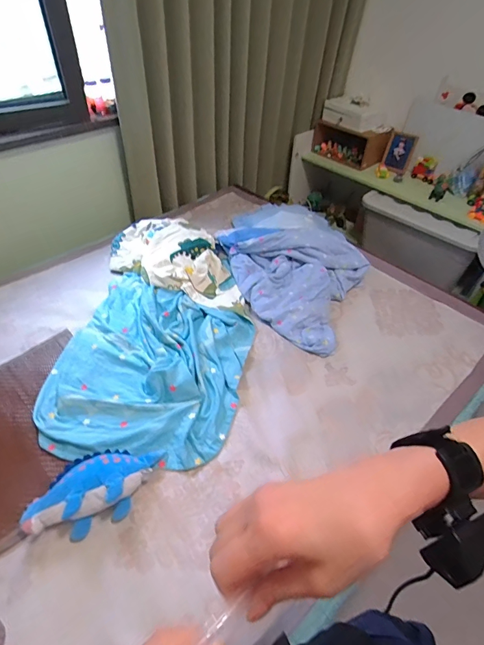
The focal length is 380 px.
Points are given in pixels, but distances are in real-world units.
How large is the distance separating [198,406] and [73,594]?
47.7cm

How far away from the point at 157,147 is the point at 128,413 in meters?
1.19

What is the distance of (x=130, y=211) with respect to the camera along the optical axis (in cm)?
179.0

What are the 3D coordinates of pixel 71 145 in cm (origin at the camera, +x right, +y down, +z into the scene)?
(-68.6, -71.4, 152.4)

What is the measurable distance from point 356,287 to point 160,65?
1.14m

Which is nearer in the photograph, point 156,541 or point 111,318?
point 156,541

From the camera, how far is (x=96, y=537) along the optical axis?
0.84m

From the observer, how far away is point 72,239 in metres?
1.70

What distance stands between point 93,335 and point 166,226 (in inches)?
20.37

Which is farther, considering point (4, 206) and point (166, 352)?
point (4, 206)

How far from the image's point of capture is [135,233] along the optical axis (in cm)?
149.5

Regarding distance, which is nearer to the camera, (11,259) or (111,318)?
(111,318)

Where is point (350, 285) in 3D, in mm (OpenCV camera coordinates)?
(404, -136, 1410)

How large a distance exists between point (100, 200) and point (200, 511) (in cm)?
138.9

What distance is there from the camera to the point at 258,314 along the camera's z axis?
1.28 metres

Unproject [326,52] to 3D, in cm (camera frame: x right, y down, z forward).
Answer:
(44.0, -140.2, 197.0)

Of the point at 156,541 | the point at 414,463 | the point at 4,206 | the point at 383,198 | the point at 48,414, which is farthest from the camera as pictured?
the point at 383,198

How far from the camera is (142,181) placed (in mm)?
1706

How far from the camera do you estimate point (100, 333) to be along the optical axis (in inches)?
47.57

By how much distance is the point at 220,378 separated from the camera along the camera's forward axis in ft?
3.63

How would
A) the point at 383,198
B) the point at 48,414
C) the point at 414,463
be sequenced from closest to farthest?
the point at 414,463, the point at 48,414, the point at 383,198

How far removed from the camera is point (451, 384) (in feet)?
3.75

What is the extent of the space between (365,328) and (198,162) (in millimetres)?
1173
